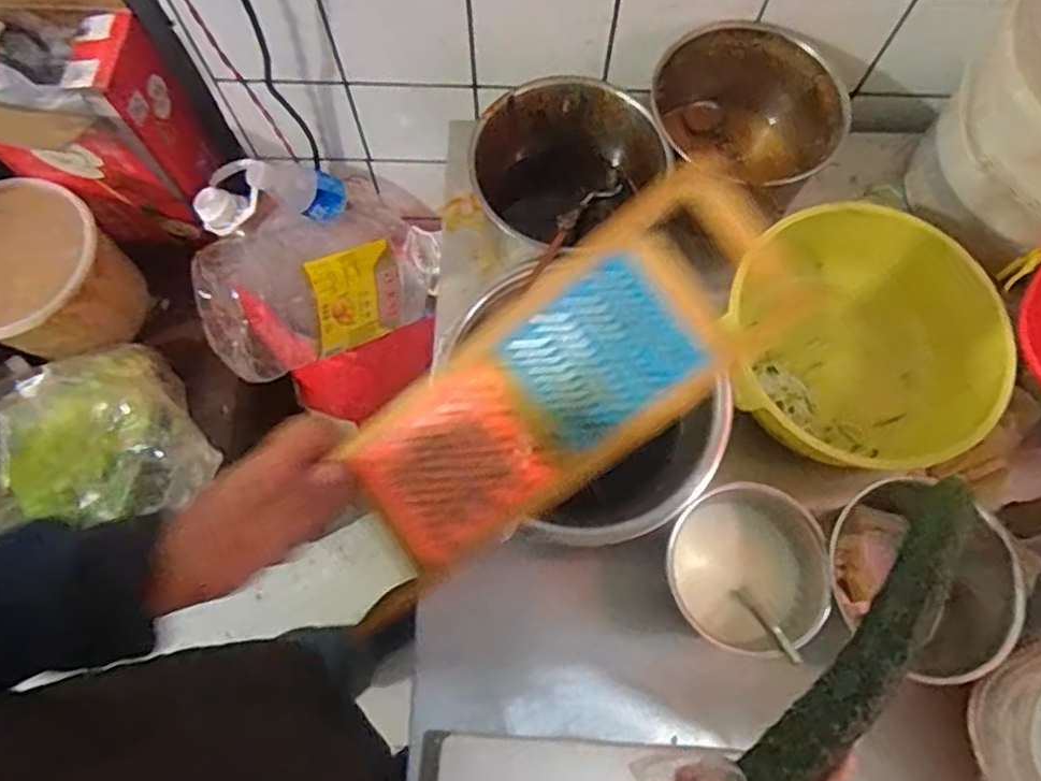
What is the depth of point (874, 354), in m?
0.655
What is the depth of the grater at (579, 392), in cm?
39.5
